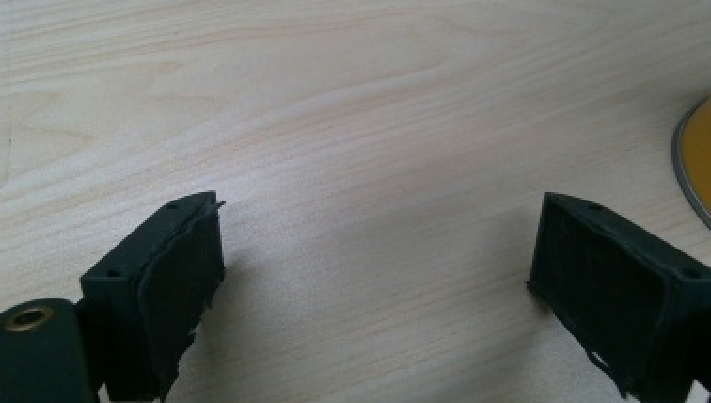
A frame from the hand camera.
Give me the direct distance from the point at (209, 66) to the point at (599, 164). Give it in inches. 5 in
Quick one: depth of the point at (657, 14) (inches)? 6 in
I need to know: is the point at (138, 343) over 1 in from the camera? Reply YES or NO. YES
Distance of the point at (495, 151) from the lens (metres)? 0.12 m
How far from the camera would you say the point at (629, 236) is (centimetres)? 7 cm
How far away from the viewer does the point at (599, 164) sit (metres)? 0.12 m
